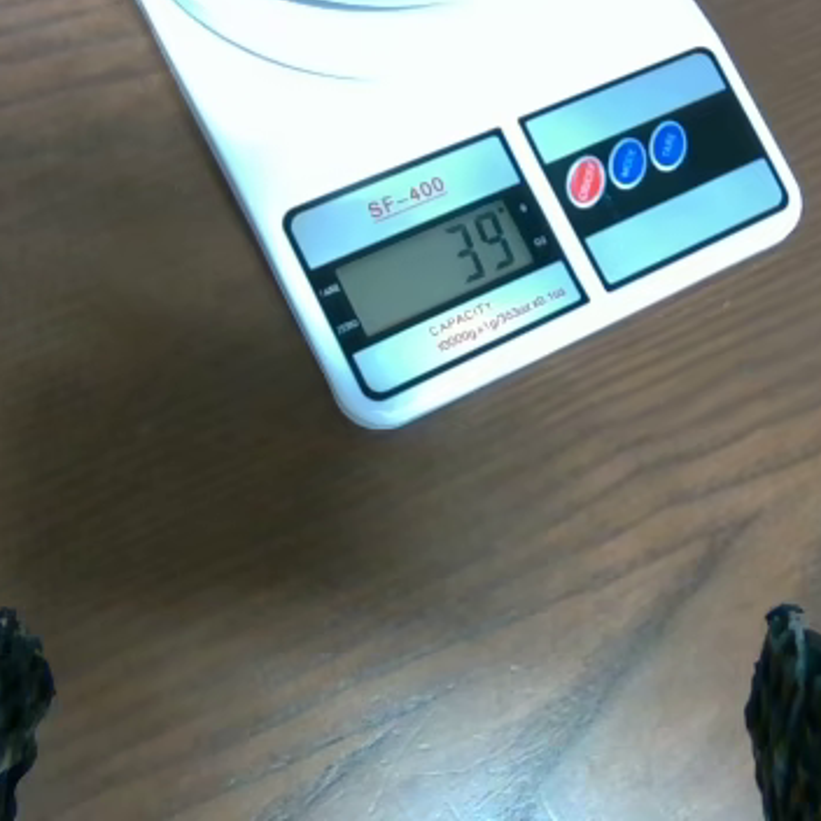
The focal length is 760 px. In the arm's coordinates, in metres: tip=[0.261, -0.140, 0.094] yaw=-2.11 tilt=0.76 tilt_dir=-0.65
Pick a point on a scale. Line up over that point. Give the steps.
Scale: at (500, 157)
Spot straight below the gripper: (357, 653)
Error right in the picture ~ 0.034 m
Error up in the picture ~ 0.131 m
Picture right, in the arm's axes = (cos(yaw), sin(yaw)) = (cos(-2.11), sin(-2.11)) = (-0.513, -0.858)
Picture up, in the arm's axes = (-sin(yaw), cos(yaw)) = (0.858, -0.513)
Move = error right * picture right + error up * picture up = 0.034 * (-0.513, -0.858) + 0.131 * (0.858, -0.513) = (0.095, -0.096) m
Target = tip + move = (0.261, -0.140) + (0.095, -0.096) = (0.356, -0.236) m
Distance to move = sqrt(0.095**2 + (-0.096)**2) = 0.135 m
Already lined up (within 0.02 m)? 0.135 >= 0.02, so no
